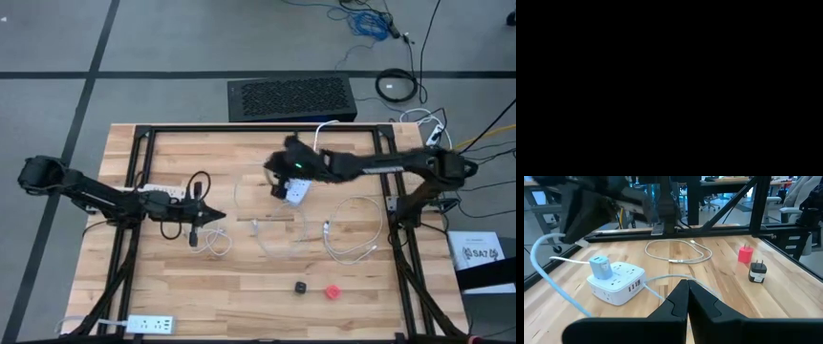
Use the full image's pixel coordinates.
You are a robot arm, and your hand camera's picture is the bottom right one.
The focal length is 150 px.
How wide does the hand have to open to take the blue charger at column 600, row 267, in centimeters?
Around 3.7cm, I'd say.
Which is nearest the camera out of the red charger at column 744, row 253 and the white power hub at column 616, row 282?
The white power hub, I think.
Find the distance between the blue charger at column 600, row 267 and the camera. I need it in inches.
Looks like 12.1in.
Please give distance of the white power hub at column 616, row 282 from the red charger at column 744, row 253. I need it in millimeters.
approx 361mm
